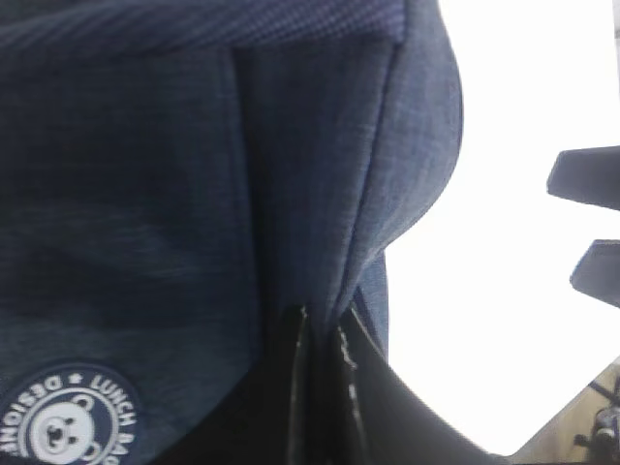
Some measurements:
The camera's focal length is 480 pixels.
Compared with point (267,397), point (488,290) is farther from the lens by 16.6 inches.
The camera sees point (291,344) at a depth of 3.7 inches.
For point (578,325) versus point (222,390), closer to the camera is point (222,390).
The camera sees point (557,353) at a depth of 23.5 inches.
